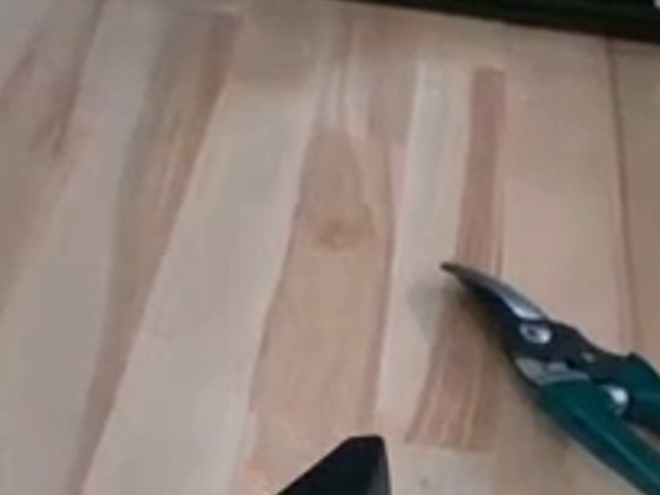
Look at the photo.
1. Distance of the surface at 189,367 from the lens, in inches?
14.9 inches.
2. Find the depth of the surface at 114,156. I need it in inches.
18.0 inches.
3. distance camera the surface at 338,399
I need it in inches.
14.5 inches.
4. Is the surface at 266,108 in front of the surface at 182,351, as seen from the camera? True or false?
False.
